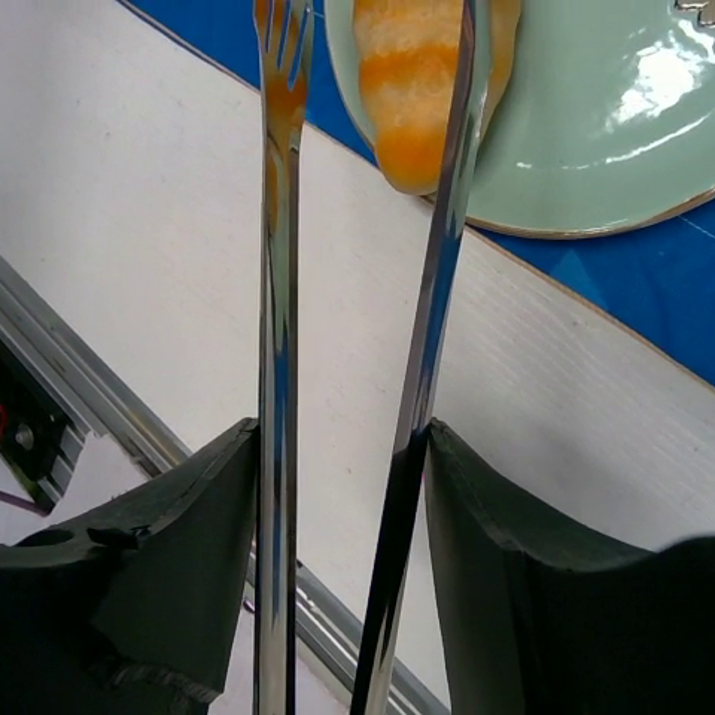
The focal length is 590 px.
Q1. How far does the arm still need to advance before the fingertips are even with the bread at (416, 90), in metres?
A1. 0.118

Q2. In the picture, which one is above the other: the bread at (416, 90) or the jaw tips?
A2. the bread at (416, 90)

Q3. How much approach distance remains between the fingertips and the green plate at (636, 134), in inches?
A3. 4.3

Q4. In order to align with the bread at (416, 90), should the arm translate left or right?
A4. right

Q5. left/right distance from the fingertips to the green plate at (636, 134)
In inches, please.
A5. 3.9 to the right

